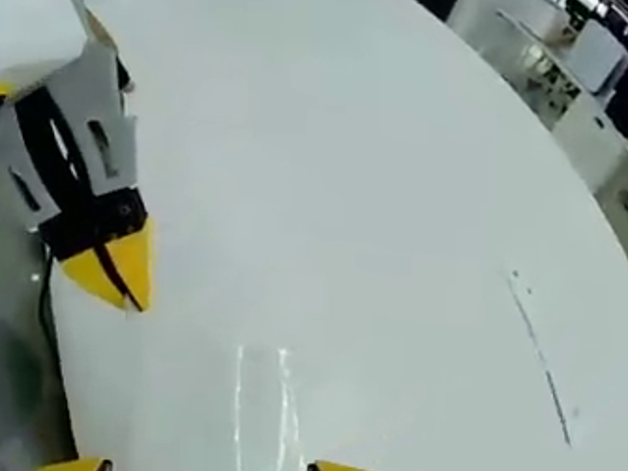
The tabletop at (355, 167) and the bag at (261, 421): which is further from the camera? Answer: The tabletop.
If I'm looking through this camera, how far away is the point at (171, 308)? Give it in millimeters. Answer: Around 346 mm.
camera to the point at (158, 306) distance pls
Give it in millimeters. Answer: Around 342 mm.
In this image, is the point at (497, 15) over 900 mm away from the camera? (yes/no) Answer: Yes.
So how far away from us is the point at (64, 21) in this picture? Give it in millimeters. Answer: Around 96 mm.
